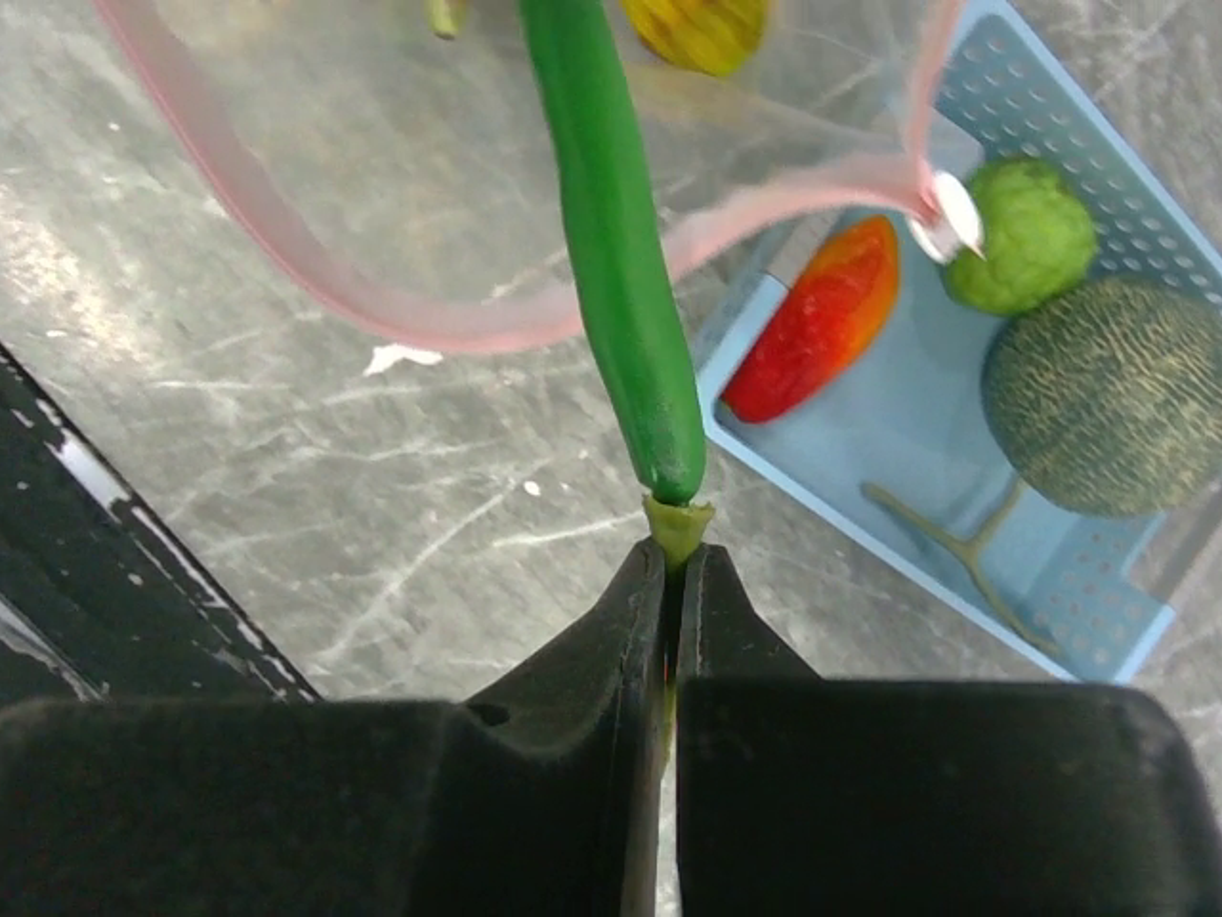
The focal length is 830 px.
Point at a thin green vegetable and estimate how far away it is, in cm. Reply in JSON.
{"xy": [610, 220], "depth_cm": 13.4}
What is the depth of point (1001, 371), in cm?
41.3
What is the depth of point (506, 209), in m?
0.36
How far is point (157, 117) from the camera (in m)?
0.31
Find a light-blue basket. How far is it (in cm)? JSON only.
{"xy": [890, 428], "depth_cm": 44.9}
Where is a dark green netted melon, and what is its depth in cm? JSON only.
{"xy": [1116, 371], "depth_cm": 36.3}
